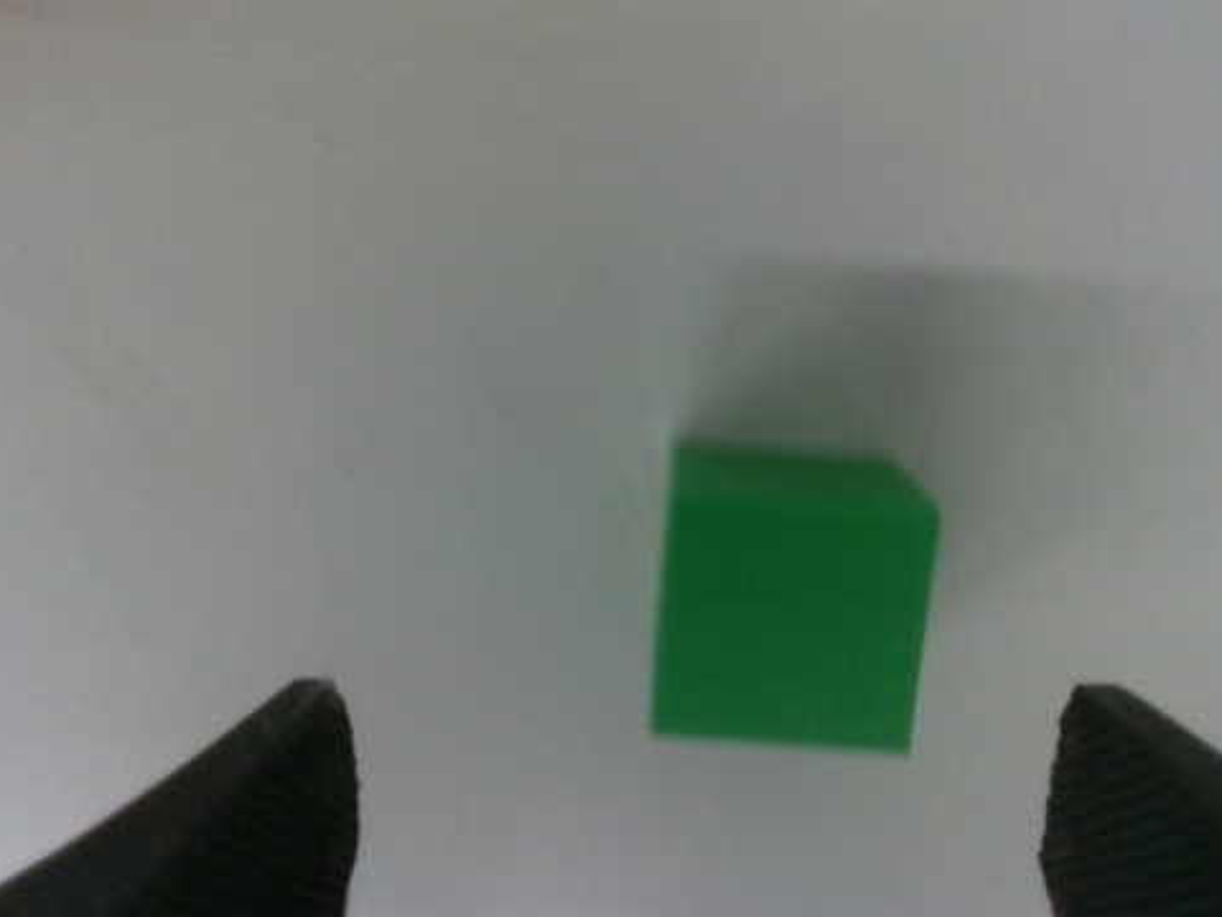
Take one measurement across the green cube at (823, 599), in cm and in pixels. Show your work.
True span: about 4.6 cm
Endpoints: (659, 584), (928, 610)
Span in pixels = sqrt((928 - 659)^2 + (610 - 584)^2) = 270 px
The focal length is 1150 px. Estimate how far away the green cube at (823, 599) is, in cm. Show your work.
Distance from the camera = focal length * true span / span in pixels = 1150 * 4.6 / 270 = 19.6 cm
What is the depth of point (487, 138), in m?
0.234
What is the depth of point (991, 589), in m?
0.251
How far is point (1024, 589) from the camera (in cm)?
25.1
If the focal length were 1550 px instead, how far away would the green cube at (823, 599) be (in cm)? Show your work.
Distance from the camera = focal length * true span / span in pixels = 1550 * 4.6 / 270 = 26.4 cm
